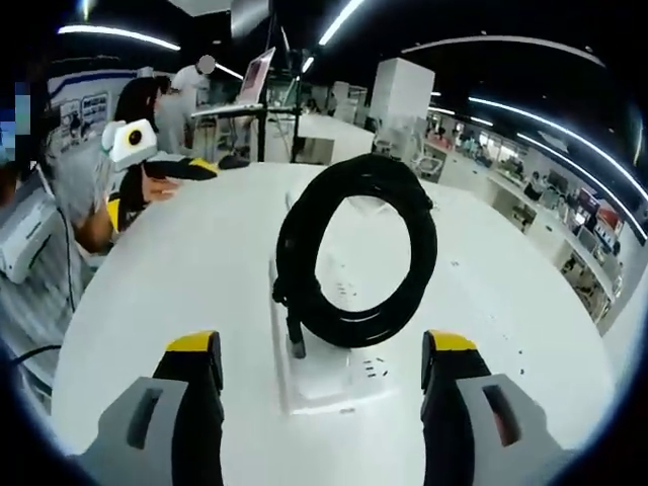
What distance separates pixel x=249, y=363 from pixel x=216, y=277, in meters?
0.121m.
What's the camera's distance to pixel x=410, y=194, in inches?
3.8in.
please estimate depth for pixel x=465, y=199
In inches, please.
26.9in.
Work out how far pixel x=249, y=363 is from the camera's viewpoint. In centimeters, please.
16.6cm.
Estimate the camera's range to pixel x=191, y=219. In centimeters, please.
33.5cm.
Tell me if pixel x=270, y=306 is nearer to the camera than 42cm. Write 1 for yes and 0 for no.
1
